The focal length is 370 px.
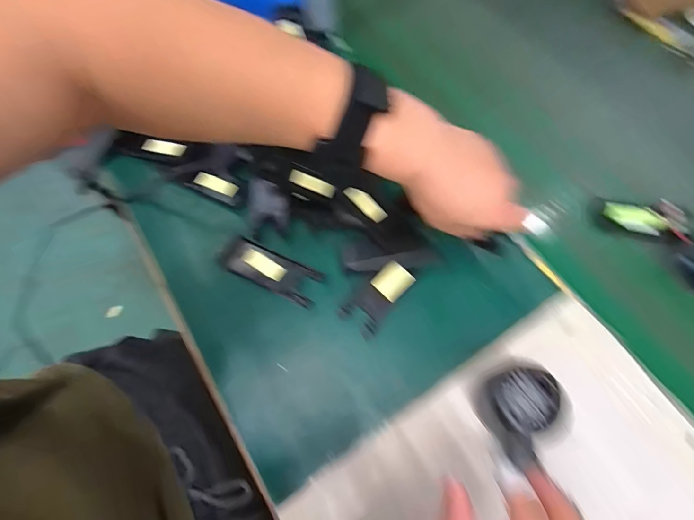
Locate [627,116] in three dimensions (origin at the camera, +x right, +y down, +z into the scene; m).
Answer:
(0.481, -0.247, 0.627)

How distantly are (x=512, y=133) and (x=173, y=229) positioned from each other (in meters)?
0.607

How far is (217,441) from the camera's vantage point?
32.6 cm

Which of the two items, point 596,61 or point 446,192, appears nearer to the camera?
point 446,192

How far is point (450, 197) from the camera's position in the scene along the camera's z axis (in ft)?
0.825

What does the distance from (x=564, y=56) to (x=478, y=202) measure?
52.5cm

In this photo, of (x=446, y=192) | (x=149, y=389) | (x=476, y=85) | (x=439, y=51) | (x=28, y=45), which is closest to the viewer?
(x=28, y=45)

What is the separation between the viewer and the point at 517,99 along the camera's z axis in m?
0.635

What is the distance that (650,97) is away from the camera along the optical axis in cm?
59.9

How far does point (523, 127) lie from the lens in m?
0.672

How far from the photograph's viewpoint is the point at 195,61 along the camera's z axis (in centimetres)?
18.2

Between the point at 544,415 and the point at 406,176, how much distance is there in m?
0.212

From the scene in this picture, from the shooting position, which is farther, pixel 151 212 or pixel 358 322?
pixel 151 212

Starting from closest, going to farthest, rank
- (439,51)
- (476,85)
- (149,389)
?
(149,389) → (439,51) → (476,85)

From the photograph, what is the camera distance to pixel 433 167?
23.5 cm

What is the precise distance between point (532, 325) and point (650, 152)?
0.525m

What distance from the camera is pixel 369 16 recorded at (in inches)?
22.21

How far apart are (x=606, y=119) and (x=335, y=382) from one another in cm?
65.7

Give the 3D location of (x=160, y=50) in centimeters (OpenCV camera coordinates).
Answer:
(-9.0, -10.1, 17.6)

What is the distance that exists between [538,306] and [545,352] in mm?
46

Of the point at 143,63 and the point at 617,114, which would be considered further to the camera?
the point at 617,114

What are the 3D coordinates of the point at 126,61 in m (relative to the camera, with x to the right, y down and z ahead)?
(-0.105, -0.095, 0.173)

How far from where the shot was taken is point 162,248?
391 mm
